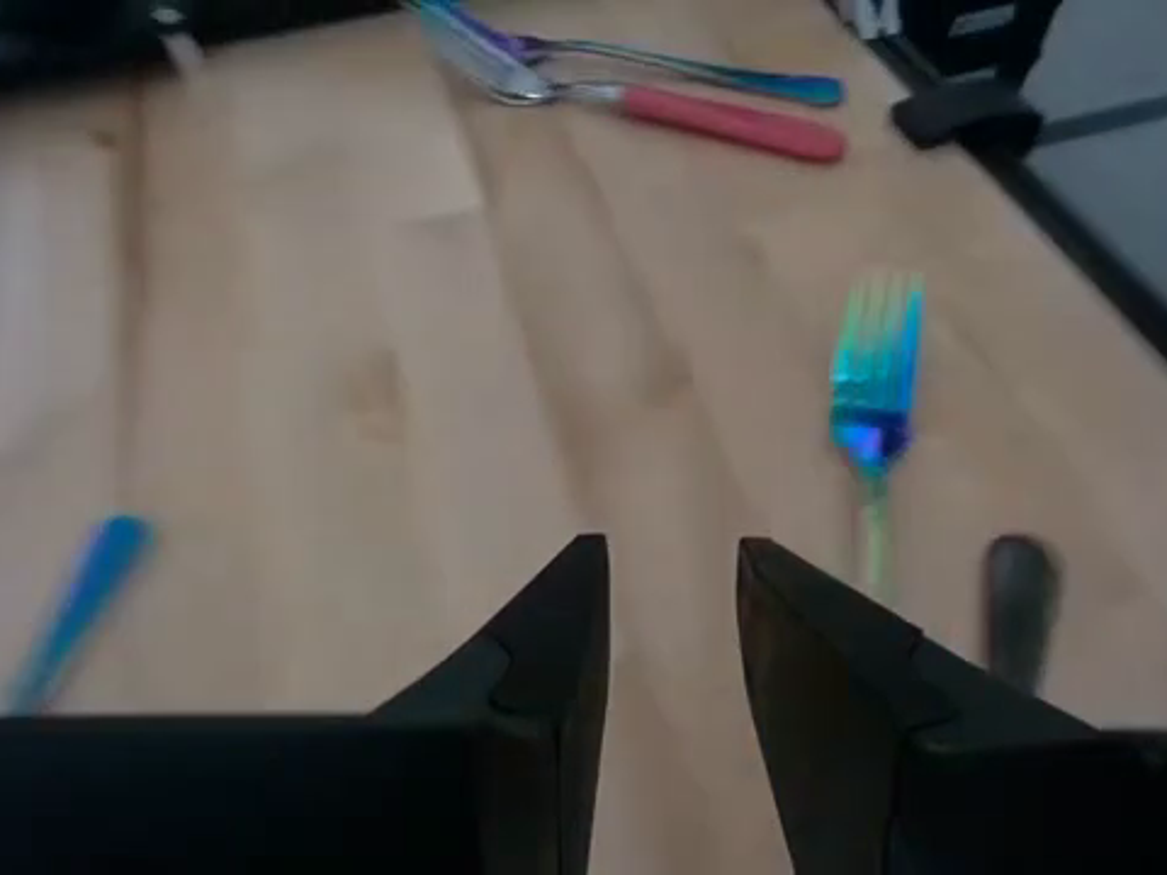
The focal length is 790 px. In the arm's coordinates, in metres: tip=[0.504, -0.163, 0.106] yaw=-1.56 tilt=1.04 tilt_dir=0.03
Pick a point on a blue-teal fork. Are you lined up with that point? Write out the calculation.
Blue-teal fork: pixel (883, 319)
Going straight down, the gripper lands at: (679, 801)
Gap right in the image ≈ 0.077 m
Gap up in the image ≈ 0.151 m
Image right, in the arm's axes = (cos(yaw), sin(yaw)) = (cos(-1.56), sin(-1.56)) = (0.011, -1.000)
Image up, in the arm's axes = (-sin(yaw), cos(yaw)) = (1.000, 0.011)
Move = gap right × image right + gap up × image up = 0.077 × (0.011, -1.000) + 0.151 × (1.000, 0.011) = (0.152, -0.075) m
New position = tip + move = (0.504, -0.163) + (0.152, -0.075) = (0.656, -0.238) m
Distance to move = √(0.152² + (-0.075)²) = 0.169 m
Lined up (within 0.02 m)? 0.169 ≥ 0.02, so no
